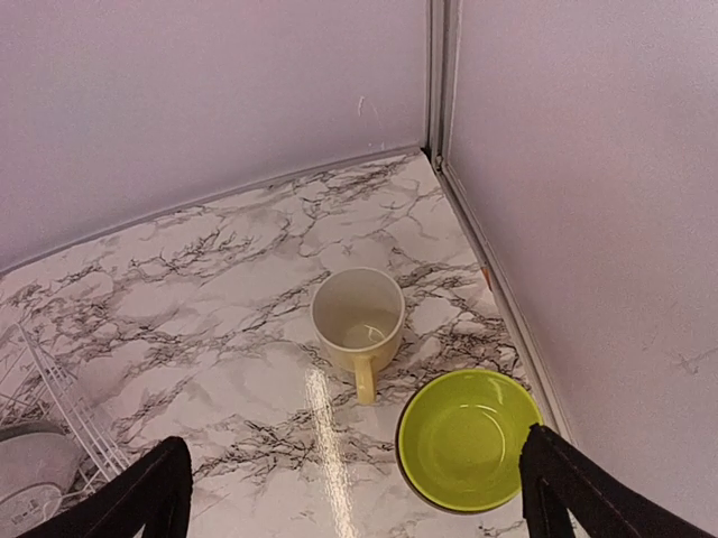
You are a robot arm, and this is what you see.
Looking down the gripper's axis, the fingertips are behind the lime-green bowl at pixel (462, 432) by 5.6 in.
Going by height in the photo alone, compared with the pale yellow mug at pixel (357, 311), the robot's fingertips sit lower.
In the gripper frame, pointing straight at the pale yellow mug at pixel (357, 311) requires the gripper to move down.
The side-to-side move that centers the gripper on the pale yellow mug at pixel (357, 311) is 0.3 in to the right.
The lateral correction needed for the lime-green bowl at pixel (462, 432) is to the right.
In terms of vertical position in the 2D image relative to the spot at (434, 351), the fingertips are further down.
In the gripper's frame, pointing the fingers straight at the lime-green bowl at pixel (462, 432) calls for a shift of 3.7 in to the right and 6.6 in down.
